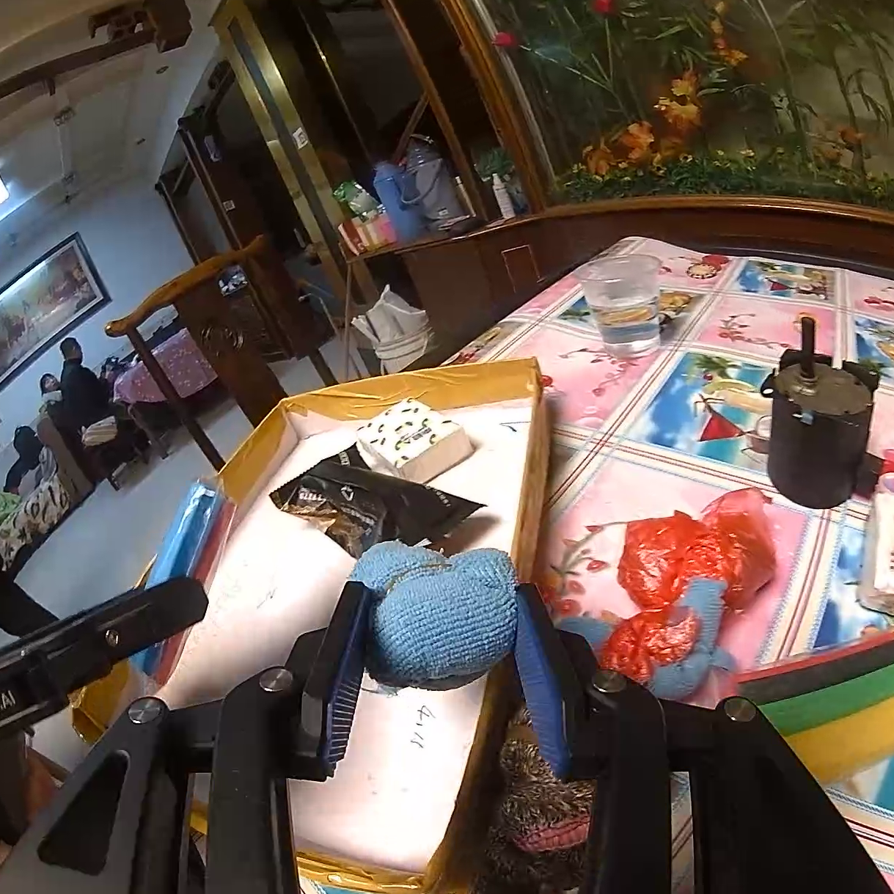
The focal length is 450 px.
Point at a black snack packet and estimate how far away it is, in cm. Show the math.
Location: (369, 504)
Opposite edges: (351, 556), (386, 475)
Size in the image = sqrt((386 - 351)^2 + (556 - 475)^2) = 88 px
Physical size: about 5.3 cm
Distance = focal length * physical size / size in the image = 450 * 5.3 / 88 = 27.1 cm
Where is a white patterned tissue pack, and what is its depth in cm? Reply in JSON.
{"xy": [415, 438], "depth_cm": 29.9}
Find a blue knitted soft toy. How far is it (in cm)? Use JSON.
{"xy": [441, 614], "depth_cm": 10.6}
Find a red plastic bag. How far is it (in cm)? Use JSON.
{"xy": [694, 556], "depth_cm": 15.7}
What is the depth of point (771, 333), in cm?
30.1
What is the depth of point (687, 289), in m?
0.420
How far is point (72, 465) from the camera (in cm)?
316.8
